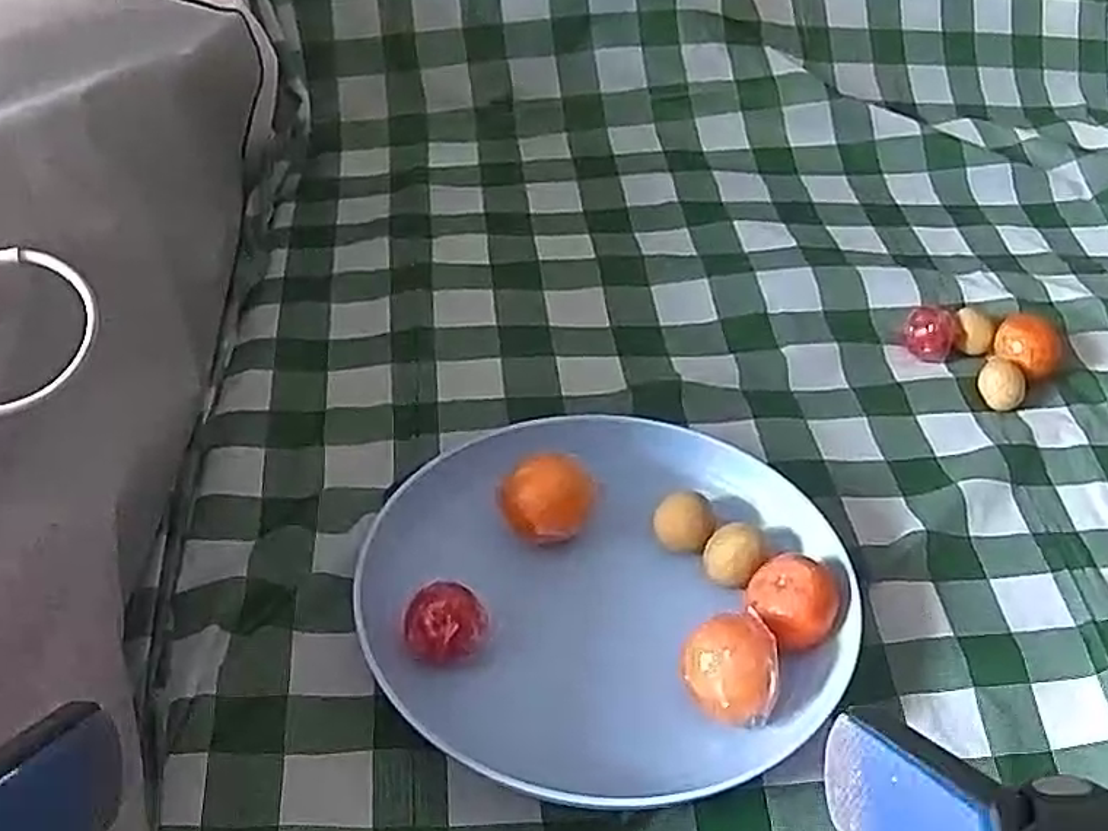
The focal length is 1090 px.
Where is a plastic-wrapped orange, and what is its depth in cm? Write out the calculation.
Pixel: (734, 653)
Edge pixels: (729, 613), (729, 723)
Size in the image = 723 - 613 = 110 px
Physical size ≈ 4.0 cm
Depth = focal length · physical size / size in the image = 1090 · 4.0 / 110 = 39.6 cm
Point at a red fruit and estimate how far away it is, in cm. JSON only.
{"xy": [442, 627], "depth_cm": 39.6}
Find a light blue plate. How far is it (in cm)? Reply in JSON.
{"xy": [572, 706], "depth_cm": 39.4}
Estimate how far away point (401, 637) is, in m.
0.41
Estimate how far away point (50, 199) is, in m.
0.40
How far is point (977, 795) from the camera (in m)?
0.10
